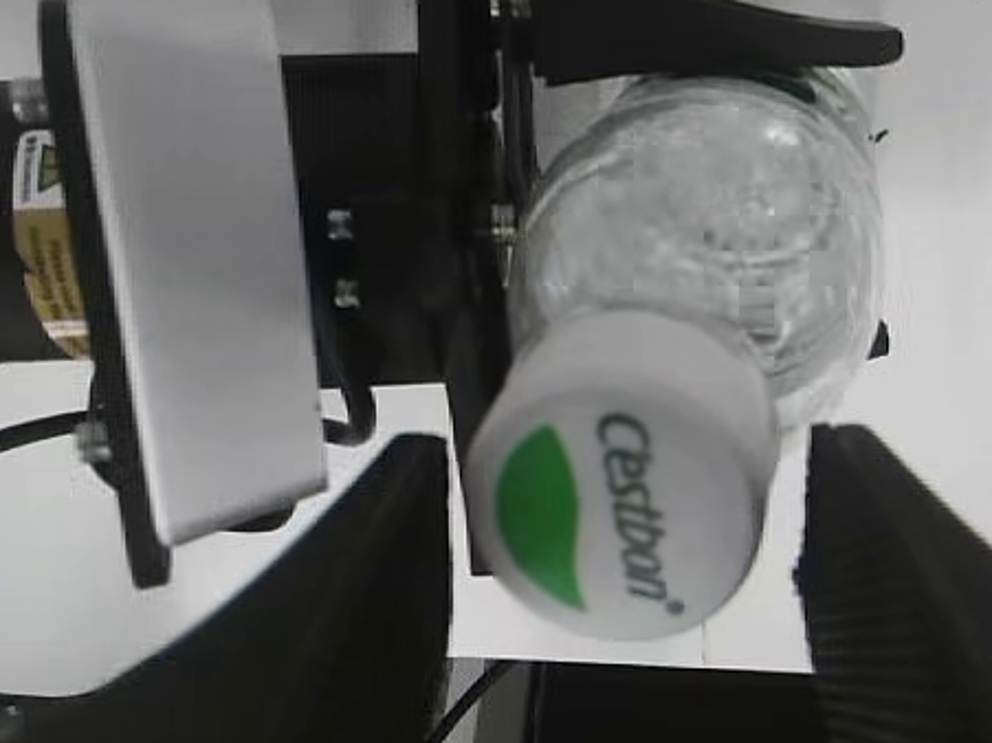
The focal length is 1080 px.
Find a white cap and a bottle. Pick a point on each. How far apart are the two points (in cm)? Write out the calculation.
White cap: pixel (625, 451), depth ≈ 10.5 cm
Bottle: pixel (693, 267), depth ≈ 15.7 cm
Offset across the image ≈ 2.1 cm
Depth offset = 15.7 − 10.5 = 5.2 cm
Total distance = √(offset across the image² + depth offset²) = √(2.1² + 5.2²) = 5.6 cm
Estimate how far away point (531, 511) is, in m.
0.109
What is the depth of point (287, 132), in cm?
12.9
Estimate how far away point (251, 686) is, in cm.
7.2
